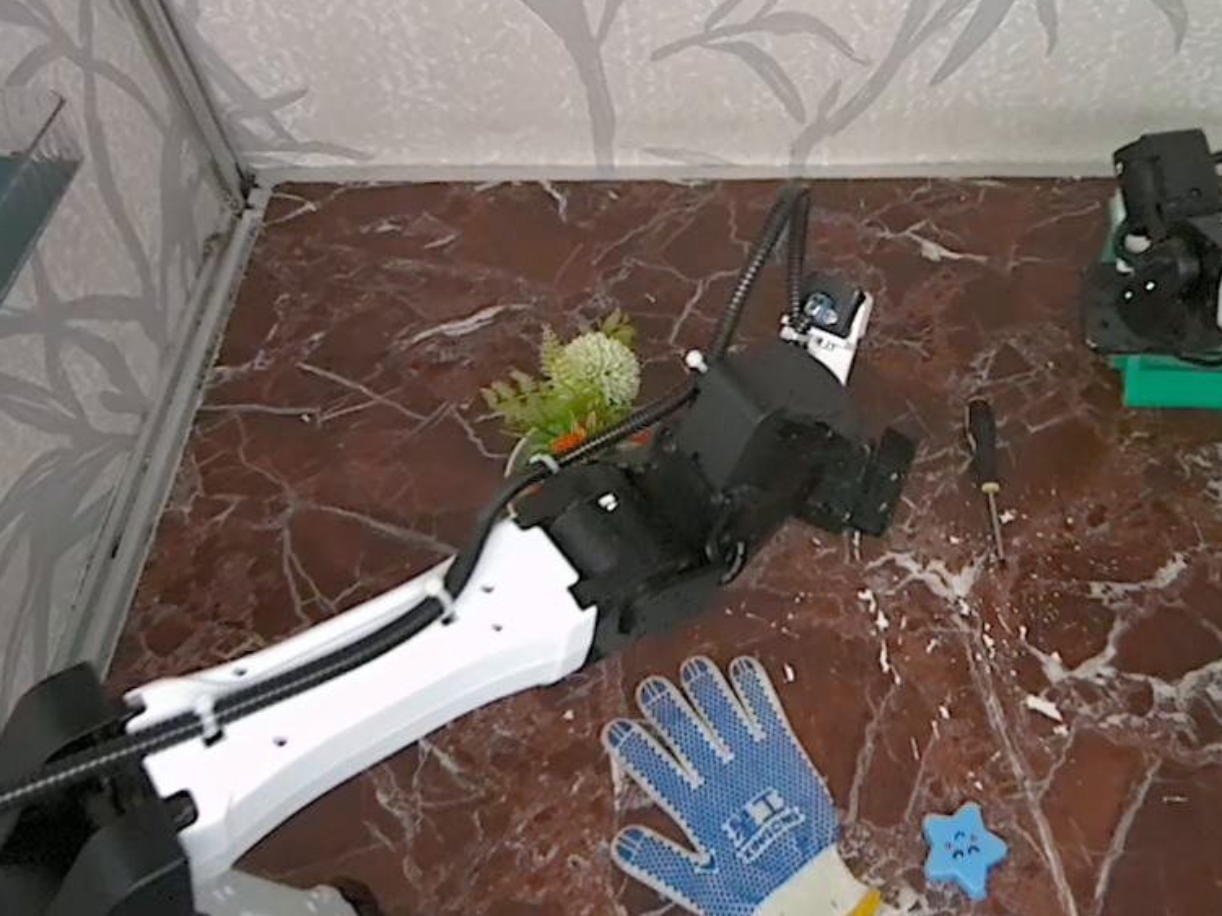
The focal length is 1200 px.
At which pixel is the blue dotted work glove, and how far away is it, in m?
(767, 858), 0.817 m
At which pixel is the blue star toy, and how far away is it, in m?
(964, 848), 0.811 m
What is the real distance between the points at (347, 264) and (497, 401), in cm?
33.4
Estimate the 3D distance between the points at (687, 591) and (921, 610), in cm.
42.4
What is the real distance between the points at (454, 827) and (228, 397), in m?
0.446
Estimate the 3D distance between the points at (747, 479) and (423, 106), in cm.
75.9
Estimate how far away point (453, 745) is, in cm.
87.0
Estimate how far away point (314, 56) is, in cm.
116.1
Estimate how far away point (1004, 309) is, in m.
1.134
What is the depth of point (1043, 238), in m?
1.196
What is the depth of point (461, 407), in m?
1.057
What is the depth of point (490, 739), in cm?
87.5
